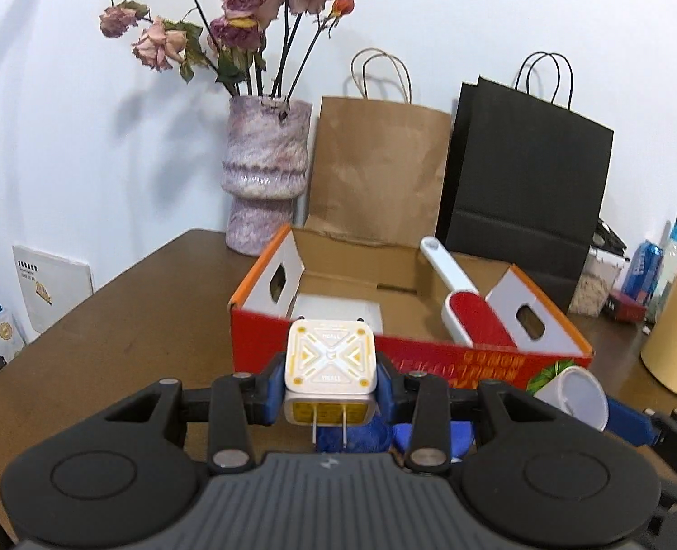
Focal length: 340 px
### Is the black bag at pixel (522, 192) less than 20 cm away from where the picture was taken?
No.

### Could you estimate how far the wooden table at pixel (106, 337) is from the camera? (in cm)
~27.8 cm.

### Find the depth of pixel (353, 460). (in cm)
~5.9 cm.

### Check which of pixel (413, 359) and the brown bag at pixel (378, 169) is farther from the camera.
The brown bag at pixel (378, 169).

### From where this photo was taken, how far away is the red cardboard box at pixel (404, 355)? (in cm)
~24.6 cm.

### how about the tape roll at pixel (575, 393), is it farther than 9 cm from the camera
Yes.

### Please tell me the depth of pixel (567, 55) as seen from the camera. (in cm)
~41.6 cm.

